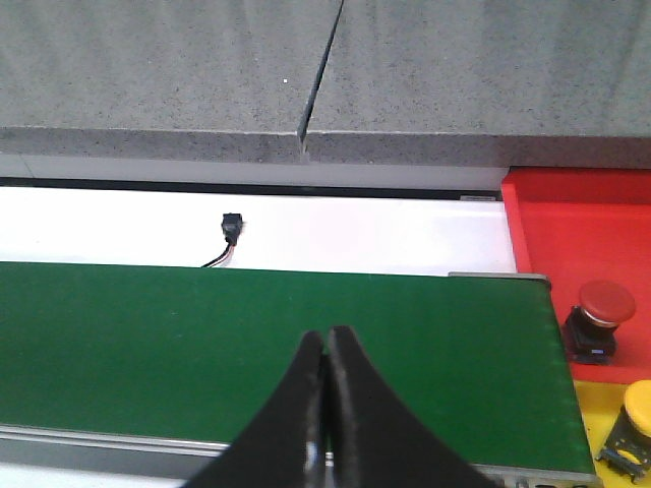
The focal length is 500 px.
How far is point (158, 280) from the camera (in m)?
0.43
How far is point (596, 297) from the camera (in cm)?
37.2
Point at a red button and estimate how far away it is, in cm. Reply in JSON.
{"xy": [606, 300], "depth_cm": 36.9}
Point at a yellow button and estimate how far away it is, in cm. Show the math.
Location: (638, 393)
Edge pixels: (637, 381), (637, 429)
Size in pixels = 429 - 381 = 48 px
Physical size: about 3.0 cm
Distance from the camera = focal length * physical size / size in pixels = 500 * 3.0 / 48 = 31.2 cm
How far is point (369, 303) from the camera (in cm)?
39.3
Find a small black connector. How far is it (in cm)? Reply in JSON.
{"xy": [231, 224], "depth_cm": 55.4}
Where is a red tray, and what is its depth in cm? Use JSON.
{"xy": [580, 223], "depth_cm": 53.1}
